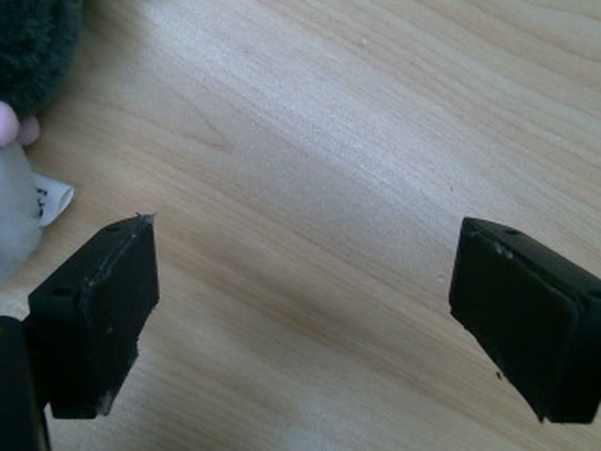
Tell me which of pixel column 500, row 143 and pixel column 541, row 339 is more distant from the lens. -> Pixel column 500, row 143 is the farther one.
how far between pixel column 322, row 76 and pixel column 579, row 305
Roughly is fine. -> It's about 0.10 m.
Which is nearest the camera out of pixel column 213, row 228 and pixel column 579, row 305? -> Pixel column 579, row 305 is nearer the lens.
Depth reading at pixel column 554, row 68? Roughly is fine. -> I'd say 0.16 m.
